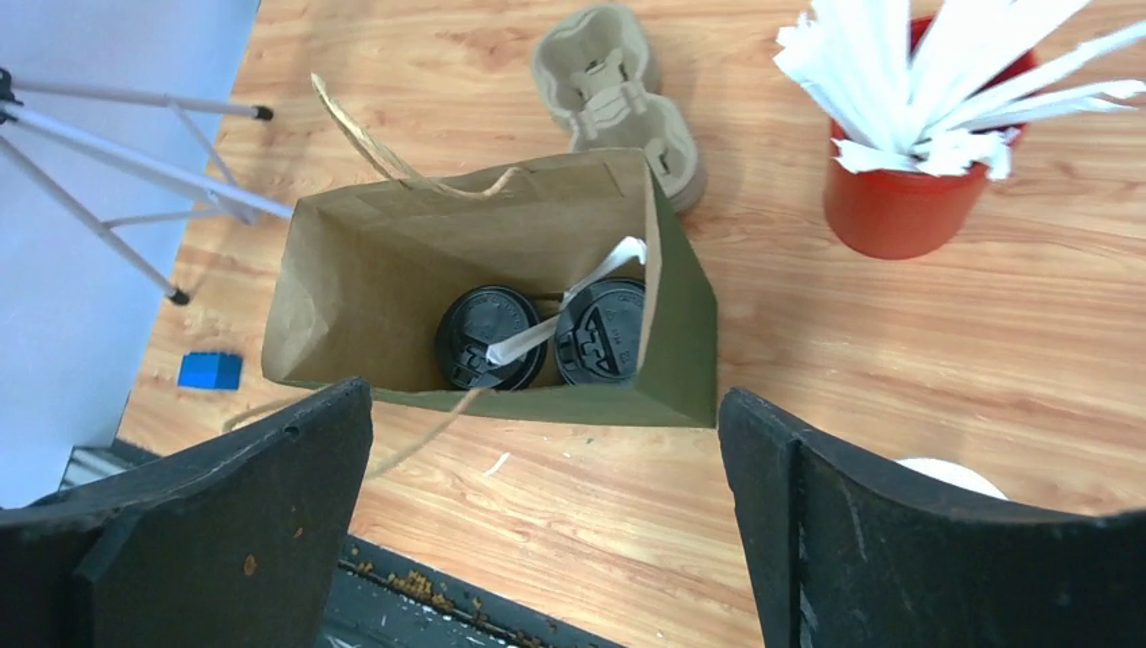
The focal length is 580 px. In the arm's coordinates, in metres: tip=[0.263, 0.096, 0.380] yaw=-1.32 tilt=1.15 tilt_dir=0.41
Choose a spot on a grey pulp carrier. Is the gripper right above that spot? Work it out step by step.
Grey pulp carrier: pixel (614, 88)
Where the gripper would land: (715, 443)
Gap right in the picture ≈ -0.059 m
Gap up in the picture ≈ 0.301 m
Picture right, in the arm's axes = (cos(yaw), sin(yaw)) = (cos(-1.32), sin(-1.32)) = (0.248, -0.969)
Picture up, in the arm's axes = (-sin(yaw), cos(yaw)) = (0.969, 0.248)
Move = gap right × picture right + gap up × picture up = -0.059 × (0.248, -0.969) + 0.301 × (0.969, 0.248) = (0.277, 0.132) m
Target = tip + move = (0.263, 0.096) + (0.277, 0.132) = (0.540, 0.228) m
Distance to move = √(0.277² + 0.132²) = 0.307 m
Lined up (within 0.02 m)? 0.307 ≥ 0.02, so no
